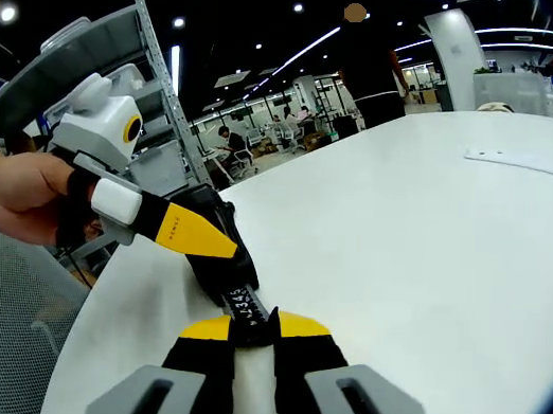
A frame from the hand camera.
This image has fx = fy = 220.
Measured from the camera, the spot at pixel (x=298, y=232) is 23 centimeters away.
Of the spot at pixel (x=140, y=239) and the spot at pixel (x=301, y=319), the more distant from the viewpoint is the spot at pixel (x=140, y=239).
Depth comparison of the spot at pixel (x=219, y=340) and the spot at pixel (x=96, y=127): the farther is the spot at pixel (x=96, y=127).
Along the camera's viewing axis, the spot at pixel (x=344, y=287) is 14 centimeters out.
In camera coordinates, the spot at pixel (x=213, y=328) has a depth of 8 centimeters.
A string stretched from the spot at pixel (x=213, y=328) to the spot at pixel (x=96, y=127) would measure 17 centimeters.
